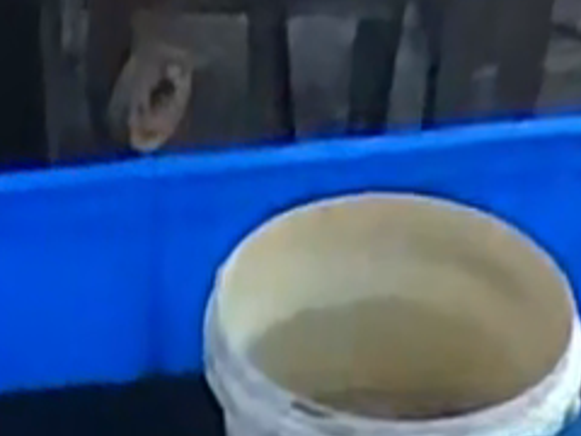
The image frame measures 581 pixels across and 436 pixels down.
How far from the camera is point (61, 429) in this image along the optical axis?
2.800 feet

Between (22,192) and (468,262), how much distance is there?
228 millimetres

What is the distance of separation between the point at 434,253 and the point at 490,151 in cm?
9.8

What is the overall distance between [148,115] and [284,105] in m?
1.135

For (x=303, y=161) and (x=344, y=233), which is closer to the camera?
(x=344, y=233)

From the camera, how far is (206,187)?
87.0 centimetres

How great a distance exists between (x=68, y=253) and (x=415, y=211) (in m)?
0.202

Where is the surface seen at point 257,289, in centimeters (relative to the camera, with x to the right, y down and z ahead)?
(-1.5, 3.4, 79.3)

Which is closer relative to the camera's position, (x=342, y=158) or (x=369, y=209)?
(x=369, y=209)

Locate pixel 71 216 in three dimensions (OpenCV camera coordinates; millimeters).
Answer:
(-114, -1, 869)

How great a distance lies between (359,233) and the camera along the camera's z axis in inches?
31.11

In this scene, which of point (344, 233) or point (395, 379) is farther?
point (395, 379)

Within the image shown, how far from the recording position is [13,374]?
0.937 metres

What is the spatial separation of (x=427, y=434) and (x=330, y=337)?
161 millimetres

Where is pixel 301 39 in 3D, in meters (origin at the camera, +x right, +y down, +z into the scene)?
(0.015, -0.252, 2.388)

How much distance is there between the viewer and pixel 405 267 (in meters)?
0.810

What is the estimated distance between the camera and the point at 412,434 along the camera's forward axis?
0.684 meters

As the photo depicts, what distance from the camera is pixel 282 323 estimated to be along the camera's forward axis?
818 millimetres

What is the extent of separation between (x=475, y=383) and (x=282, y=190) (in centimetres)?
14.2

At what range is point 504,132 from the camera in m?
0.881

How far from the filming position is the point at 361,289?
81.9cm
